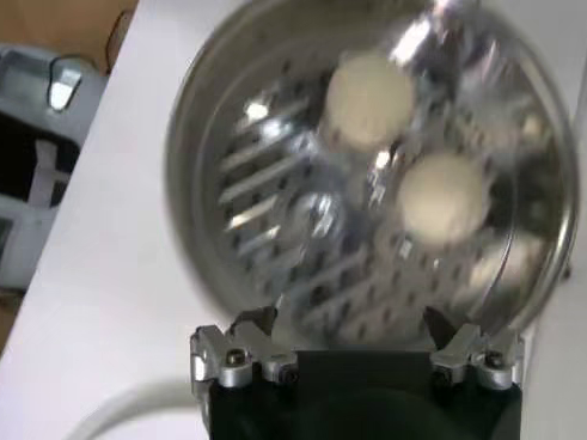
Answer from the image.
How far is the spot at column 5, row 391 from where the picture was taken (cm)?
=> about 44.4 centimeters
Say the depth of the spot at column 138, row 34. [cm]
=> about 49.9 centimeters
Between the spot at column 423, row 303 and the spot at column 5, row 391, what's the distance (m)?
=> about 0.445 meters
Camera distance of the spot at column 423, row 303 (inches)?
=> about 13.0 inches
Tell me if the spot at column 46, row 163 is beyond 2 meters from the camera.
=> no
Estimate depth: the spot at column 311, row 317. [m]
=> about 0.326 meters
